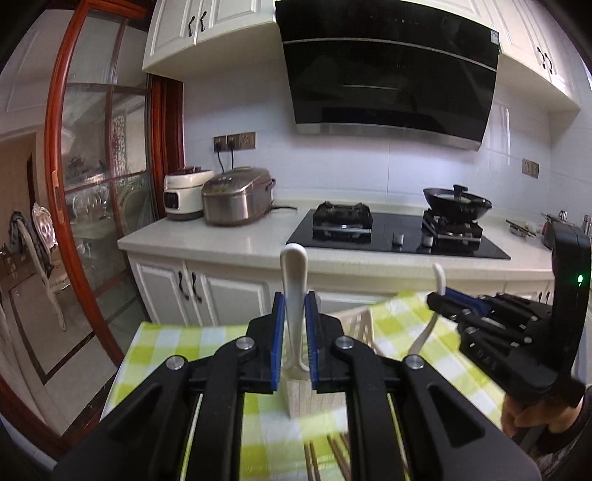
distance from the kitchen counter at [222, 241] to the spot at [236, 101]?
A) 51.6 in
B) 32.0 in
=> B)
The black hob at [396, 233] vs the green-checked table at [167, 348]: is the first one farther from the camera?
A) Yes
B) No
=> A)
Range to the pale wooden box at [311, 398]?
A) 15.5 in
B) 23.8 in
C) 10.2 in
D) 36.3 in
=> C)
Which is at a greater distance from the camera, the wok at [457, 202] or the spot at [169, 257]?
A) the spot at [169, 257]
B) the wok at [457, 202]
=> A)
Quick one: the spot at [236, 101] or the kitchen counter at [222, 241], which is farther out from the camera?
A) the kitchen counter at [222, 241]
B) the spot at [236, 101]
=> B)
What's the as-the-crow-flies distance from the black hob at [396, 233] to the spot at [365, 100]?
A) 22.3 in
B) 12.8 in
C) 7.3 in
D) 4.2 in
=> A)
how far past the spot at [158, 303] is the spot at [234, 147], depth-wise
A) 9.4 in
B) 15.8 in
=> A)
